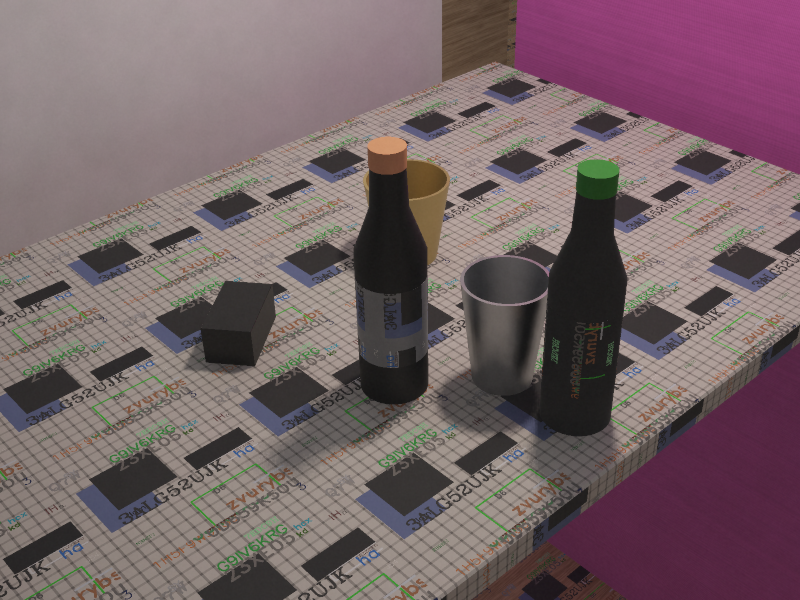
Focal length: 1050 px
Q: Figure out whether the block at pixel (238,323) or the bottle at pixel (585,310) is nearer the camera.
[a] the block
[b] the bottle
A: b
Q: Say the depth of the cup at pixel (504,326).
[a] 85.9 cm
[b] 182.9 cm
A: a
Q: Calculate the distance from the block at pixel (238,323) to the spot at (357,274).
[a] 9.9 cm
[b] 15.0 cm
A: b
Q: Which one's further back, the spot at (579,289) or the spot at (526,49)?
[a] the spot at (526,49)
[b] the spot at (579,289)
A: a
